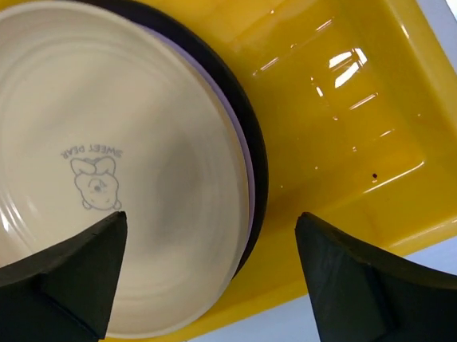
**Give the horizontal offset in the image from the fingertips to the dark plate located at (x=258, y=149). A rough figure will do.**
Lining my fingers up with the dark plate located at (x=258, y=149) takes a sideways move of 27 mm to the right.

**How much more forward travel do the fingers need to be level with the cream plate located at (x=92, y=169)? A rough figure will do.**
The forward offset of the cream plate located at (x=92, y=169) from the gripper's fingertips along the approach axis is 44 mm.

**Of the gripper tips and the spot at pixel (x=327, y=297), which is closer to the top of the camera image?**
The gripper tips are closer to the top edge than the spot at pixel (x=327, y=297).

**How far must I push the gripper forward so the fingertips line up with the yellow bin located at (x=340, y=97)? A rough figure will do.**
The approach-axis offset between the TCP and the yellow bin is 84 mm.

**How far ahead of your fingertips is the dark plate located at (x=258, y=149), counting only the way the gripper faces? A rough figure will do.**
The approach-axis offset between the TCP and the dark plate located at (x=258, y=149) is 47 mm.

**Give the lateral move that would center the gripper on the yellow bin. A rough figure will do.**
The side-to-side move that centers the gripper on the yellow bin is 82 mm to the right.

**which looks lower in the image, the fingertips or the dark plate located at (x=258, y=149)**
In the image, the fingertips appear lower than the dark plate located at (x=258, y=149).

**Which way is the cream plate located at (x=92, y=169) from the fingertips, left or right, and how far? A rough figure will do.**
Lining my fingers up with the cream plate located at (x=92, y=169) takes a sideways move of 72 mm to the left.

